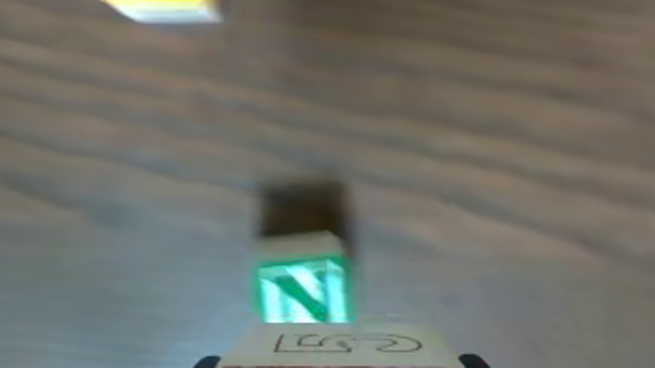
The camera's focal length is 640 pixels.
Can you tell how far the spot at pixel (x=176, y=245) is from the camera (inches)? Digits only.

9

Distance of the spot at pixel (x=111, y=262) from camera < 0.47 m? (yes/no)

Yes

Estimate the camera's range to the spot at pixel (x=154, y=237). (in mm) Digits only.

223

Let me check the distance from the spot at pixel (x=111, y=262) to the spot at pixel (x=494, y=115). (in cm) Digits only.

14

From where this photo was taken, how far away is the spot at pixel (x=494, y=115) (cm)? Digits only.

23

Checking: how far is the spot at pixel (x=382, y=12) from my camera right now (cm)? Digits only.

22

